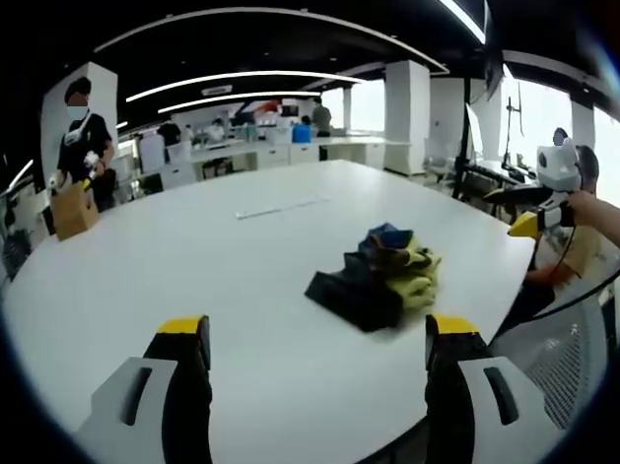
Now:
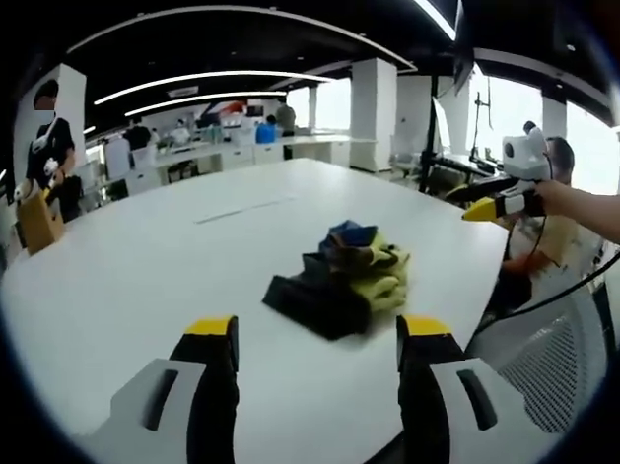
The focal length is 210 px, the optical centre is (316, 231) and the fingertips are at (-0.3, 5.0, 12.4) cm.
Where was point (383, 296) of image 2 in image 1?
[417, 294]
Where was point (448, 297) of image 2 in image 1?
[474, 299]
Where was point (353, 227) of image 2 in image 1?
[391, 229]
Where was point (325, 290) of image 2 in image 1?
[365, 286]
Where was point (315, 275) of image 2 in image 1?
[356, 272]
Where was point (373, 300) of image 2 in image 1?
[407, 297]
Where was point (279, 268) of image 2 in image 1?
[316, 265]
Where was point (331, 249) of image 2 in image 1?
[371, 249]
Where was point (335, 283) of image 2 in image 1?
[373, 280]
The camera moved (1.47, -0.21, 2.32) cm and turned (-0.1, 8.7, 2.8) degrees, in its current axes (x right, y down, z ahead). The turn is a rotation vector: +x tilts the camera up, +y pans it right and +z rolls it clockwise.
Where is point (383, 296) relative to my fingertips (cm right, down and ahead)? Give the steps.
In image 1: (417, 294)
Lens distortion: too large to triangulate
Estimated depth ≈ 23.8 cm
Right of the camera ≈ 8.2 cm
Down from the camera ≈ 7.9 cm
Offset = (right, down, depth) - fingertips = (8.2, 7.9, 23.8) - (-0.3, 5.0, 12.4) = (8.5, 2.9, 11.4) cm
Between the fingers? no
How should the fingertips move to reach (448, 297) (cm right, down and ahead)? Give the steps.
In image 1: (474, 299)
Lens distortion: too large to triangulate
Estimated depth ≈ 26.6 cm
Right of the camera ≈ 20.6 cm
Down from the camera ≈ 10.2 cm
Offset = (right, down, depth) - fingertips = (20.6, 10.2, 26.6) - (-0.3, 5.0, 12.4) = (20.9, 5.2, 14.2) cm
Between the fingers? no
